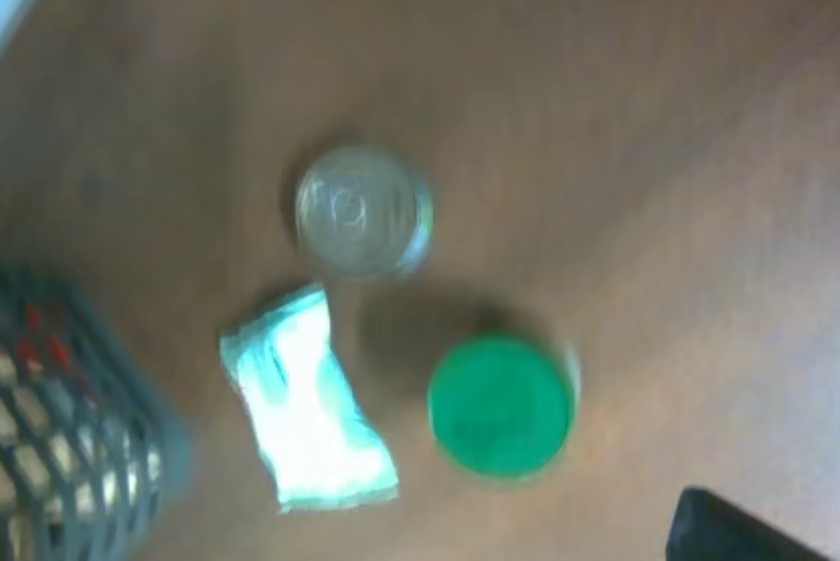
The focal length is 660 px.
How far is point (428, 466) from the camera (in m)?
0.402
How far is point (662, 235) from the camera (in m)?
0.343
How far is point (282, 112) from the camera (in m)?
0.424
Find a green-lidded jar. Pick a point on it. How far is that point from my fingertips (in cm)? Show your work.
Where the fingertips would meet: pixel (338, 520), depth ≈ 9.5 cm
Green-lidded jar: pixel (505, 389), depth ≈ 29.9 cm
Forward = object depth - fingertip depth = 29.9 - 9.5 = 20.4 cm
Right of the fingertips ≈ 7.5 cm
Down from the fingertips ≈ 1.5 cm
Straight-line distance = sqrt(forward^2 + right^2 + down^2) = sqrt(20.4^2 + 7.5^2 + 1.5^2) = 21.8 cm
